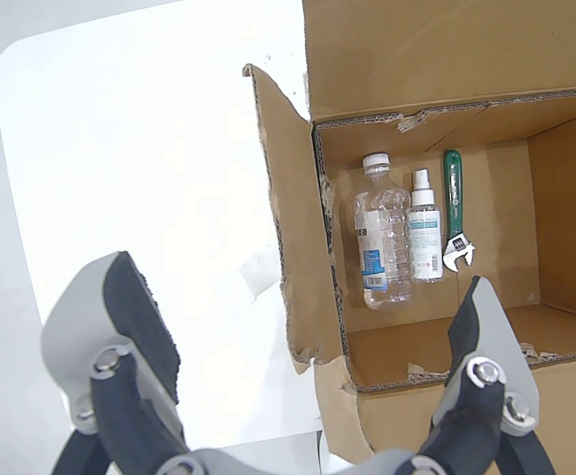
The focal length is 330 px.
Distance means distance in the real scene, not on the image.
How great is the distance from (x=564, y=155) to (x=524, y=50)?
0.209 meters

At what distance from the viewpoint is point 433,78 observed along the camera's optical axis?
24.7cm

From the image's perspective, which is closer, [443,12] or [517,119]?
[443,12]

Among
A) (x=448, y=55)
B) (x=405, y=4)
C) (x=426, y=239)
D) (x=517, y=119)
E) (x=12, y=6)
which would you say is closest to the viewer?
(x=405, y=4)

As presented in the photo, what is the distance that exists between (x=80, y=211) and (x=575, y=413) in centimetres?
58.5

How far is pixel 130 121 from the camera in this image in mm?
438

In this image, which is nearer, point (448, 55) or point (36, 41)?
point (448, 55)

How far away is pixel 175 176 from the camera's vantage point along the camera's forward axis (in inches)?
17.17

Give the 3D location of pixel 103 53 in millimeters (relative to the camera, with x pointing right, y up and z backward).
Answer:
(-240, 239, -439)

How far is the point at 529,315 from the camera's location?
385 mm

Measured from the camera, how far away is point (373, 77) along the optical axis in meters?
0.243

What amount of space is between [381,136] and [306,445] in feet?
1.439

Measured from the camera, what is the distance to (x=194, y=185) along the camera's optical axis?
435mm

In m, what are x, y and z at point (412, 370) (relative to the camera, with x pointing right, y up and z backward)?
(0.120, -0.128, -0.299)

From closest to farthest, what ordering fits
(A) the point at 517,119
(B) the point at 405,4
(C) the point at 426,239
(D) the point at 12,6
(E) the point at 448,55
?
(B) the point at 405,4 → (E) the point at 448,55 → (A) the point at 517,119 → (C) the point at 426,239 → (D) the point at 12,6

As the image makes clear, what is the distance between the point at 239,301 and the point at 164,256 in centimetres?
11.6

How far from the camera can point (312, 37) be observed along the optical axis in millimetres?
208

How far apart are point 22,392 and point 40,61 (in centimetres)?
52.5

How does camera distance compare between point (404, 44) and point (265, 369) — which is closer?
point (404, 44)

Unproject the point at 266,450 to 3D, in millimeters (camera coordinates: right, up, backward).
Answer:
(-33, -319, -464)

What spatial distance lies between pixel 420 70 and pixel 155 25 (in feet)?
1.197

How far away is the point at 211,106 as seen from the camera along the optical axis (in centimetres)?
43.5

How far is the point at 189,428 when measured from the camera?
1.431 ft
